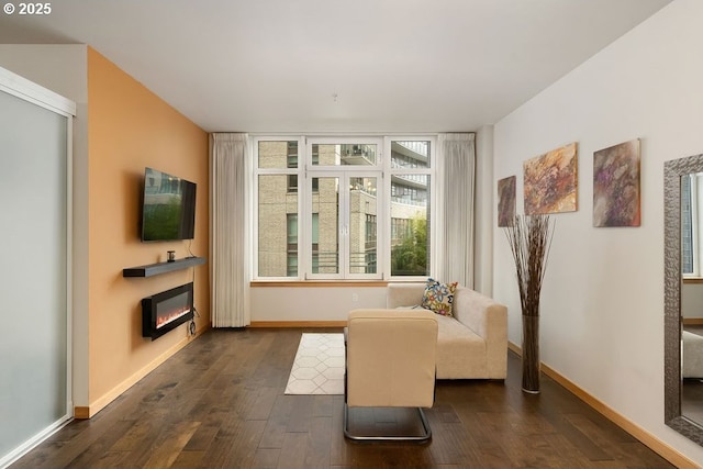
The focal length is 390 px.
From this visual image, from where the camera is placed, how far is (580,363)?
3311mm

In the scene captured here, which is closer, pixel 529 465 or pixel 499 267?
pixel 529 465

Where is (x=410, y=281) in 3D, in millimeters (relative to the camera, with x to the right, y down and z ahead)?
(871, 700, 5816)

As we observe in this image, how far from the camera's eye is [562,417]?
2912mm

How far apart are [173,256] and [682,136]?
4.44 metres

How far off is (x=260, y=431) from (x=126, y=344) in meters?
1.62

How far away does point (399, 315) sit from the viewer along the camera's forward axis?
2496 mm

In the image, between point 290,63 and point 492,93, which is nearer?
point 290,63

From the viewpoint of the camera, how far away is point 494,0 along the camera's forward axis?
2.37 m

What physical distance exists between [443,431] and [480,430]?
10.5 inches

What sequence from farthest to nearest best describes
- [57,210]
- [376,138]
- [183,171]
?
1. [376,138]
2. [183,171]
3. [57,210]

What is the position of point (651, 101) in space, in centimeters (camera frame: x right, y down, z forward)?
(195, -86, 255)

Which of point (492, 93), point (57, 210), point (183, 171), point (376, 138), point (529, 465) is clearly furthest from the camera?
point (376, 138)

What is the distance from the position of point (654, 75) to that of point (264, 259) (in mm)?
4870

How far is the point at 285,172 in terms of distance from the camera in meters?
5.82

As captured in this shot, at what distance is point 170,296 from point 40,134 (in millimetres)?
2060

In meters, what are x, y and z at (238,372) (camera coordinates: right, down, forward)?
(-1.11, 1.36, 3.86)

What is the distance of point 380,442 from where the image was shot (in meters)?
2.55

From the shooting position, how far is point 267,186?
230 inches

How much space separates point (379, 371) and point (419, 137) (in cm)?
412

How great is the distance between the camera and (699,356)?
2.29 meters

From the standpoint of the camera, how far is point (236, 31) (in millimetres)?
2752

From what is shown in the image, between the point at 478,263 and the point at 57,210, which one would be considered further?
the point at 478,263
